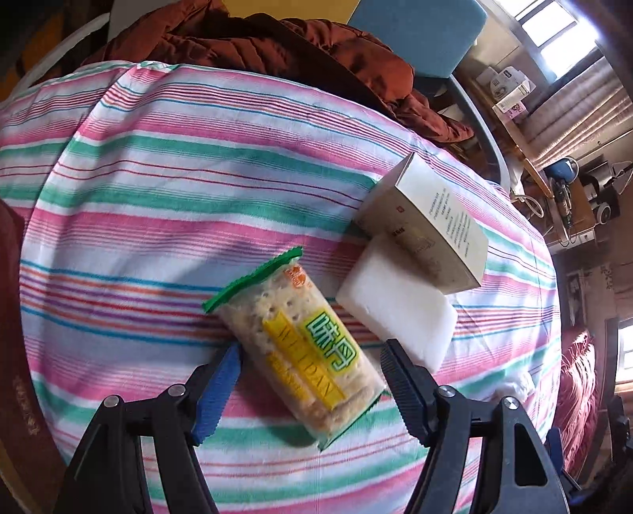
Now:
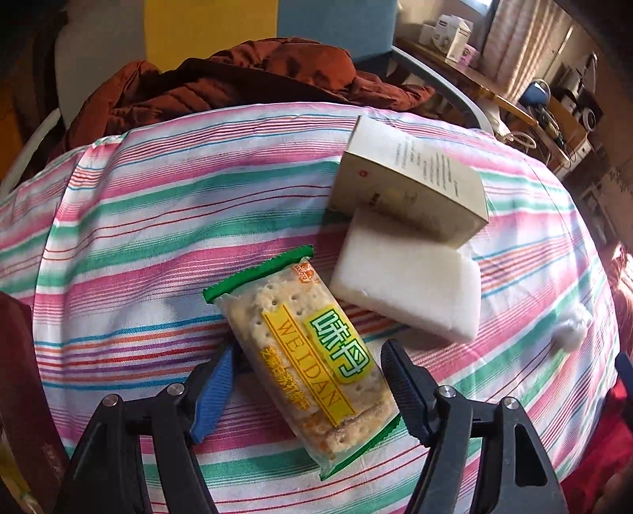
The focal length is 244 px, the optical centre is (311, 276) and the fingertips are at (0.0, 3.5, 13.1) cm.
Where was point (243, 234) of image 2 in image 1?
[274, 220]
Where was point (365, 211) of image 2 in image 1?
[386, 238]
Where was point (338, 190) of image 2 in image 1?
[372, 213]
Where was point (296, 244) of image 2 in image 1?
[317, 244]
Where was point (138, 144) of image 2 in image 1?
[188, 83]
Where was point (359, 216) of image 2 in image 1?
[380, 241]
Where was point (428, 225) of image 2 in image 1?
[430, 268]
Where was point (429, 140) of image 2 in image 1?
[454, 186]
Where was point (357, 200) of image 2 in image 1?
[383, 226]
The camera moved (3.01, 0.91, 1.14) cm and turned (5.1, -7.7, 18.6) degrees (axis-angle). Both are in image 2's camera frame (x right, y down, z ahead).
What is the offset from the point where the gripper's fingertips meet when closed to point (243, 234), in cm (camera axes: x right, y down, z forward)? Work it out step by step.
In image 1: (274, 220)
Lens distortion: small
Corrected for the turn = (274, 220) rotated by (-5.1, 7.7, -18.6) degrees = (295, 252)
Disparity in x = 295 - 243 = 52 px
Pixels from centre = 295 - 311 = -16 px
Depth = (focal length * move right - pixels from centre * move ahead) / disparity = (244 * 3.01 - (-16) * 1.14) / 52 = (734.44 - (-18.24)) / 52 = 752.68 / 52 = 14.5 cm
Right of the camera: about -4.2 cm
Down from the camera: about -2.6 cm
From the fingertips = (right, down, depth) - fingertips = (-4.2, -2.6, 14.5) - (0.0, 3.5, 13.1) = (-4.2, -6.1, 1.4) cm
Would closing now pinch that exact spot? no
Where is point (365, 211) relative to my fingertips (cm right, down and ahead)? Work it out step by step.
In image 1: (386, 238)
Lens distortion: small
Corrected for the turn = (386, 238) rotated by (-5.1, 7.7, -18.6) degrees = (408, 230)
Disparity in x = 408 - 365 = 43 px
Pixels from centre = 408 - 311 = 97 px
Depth = (focal length * move right - pixels from centre * move ahead) / disparity = (244 * 3.01 - 97 * 1.14) / 43 = (734.44 - 110.58) / 43 = 623.86 / 43 = 14.5 cm
Right of the camera: about 3.4 cm
Down from the camera: about -4.0 cm
From the fingertips = (right, down, depth) - fingertips = (3.4, -4.0, 14.5) - (0.0, 3.5, 13.1) = (3.4, -7.5, 1.4) cm
Would closing now pinch that exact spot? no
